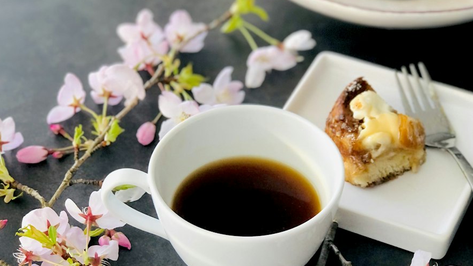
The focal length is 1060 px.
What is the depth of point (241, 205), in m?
0.51
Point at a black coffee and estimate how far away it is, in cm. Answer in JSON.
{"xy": [246, 198], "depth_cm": 51.1}
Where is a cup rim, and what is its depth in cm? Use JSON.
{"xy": [237, 112], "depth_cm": 51.2}
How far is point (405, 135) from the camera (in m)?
0.54
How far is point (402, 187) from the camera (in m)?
0.55
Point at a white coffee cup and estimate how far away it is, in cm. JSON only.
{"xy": [219, 144], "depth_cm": 51.8}
